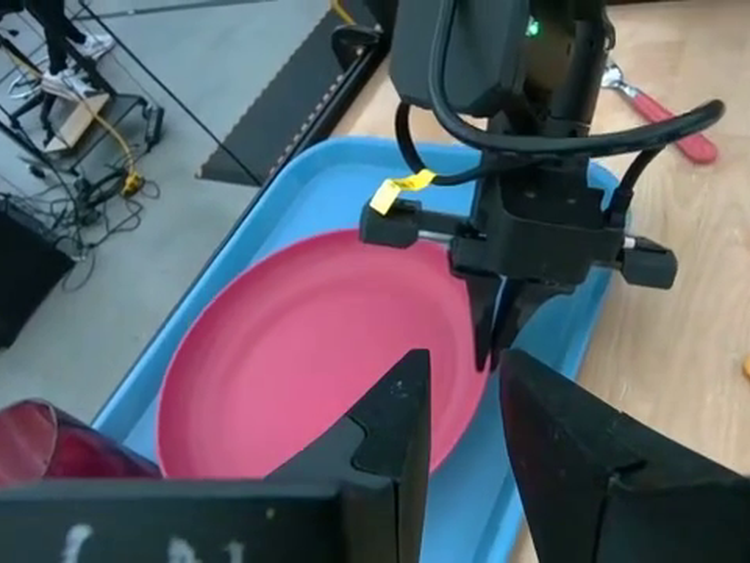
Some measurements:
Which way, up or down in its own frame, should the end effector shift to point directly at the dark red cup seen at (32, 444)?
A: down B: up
A
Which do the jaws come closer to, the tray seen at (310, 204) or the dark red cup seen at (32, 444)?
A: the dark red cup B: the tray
A
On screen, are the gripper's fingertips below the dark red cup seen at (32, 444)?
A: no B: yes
A
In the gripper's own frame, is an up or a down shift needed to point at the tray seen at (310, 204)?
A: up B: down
B
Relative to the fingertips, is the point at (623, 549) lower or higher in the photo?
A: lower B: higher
A
